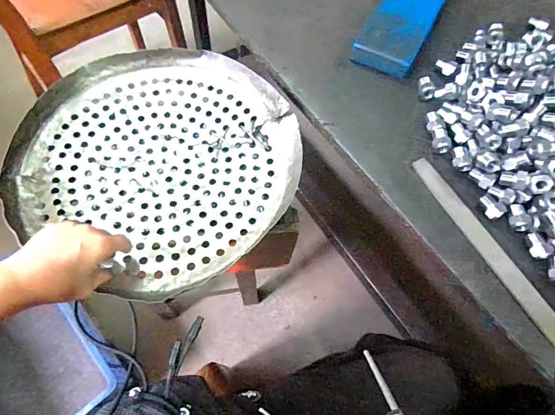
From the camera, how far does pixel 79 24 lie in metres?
0.806

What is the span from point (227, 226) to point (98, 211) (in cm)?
17.5

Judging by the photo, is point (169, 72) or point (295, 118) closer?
point (295, 118)

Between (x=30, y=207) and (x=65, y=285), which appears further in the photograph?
(x=30, y=207)

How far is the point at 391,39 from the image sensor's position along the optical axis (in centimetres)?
54.4

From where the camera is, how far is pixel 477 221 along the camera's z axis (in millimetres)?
440

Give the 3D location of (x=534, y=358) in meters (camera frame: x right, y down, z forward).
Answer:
(0.264, 0.156, 0.383)

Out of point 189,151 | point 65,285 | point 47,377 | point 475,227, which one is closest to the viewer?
point 65,285

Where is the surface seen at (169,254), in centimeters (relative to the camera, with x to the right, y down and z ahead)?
(-13.8, 6.0, 46.1)

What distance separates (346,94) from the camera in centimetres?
54.6

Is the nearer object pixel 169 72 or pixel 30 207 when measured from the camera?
pixel 30 207

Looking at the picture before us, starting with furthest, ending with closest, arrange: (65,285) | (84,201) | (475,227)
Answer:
(84,201) → (475,227) → (65,285)

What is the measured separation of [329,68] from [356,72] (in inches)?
1.64

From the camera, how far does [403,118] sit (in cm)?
52.1

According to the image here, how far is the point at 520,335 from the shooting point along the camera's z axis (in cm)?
38.9

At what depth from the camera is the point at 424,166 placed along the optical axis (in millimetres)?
473

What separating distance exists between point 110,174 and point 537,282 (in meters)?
0.557

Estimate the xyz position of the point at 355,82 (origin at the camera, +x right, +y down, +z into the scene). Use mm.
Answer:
(116, -187, 551)

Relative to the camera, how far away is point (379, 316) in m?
0.917

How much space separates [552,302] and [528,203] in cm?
11.4

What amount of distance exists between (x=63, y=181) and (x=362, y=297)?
2.417ft

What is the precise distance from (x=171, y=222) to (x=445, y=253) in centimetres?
34.3

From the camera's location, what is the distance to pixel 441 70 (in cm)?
54.8
